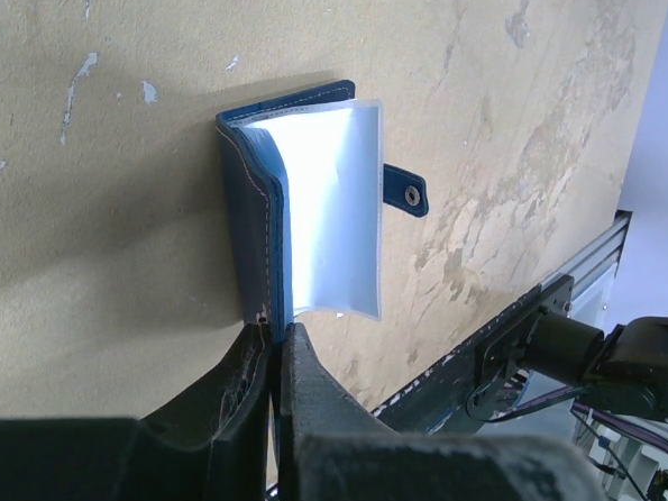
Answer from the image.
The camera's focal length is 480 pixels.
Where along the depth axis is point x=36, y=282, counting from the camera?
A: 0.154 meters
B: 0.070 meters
A
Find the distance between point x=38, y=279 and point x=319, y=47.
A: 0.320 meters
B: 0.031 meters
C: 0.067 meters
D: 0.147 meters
D
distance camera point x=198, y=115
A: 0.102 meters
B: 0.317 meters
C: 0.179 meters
C
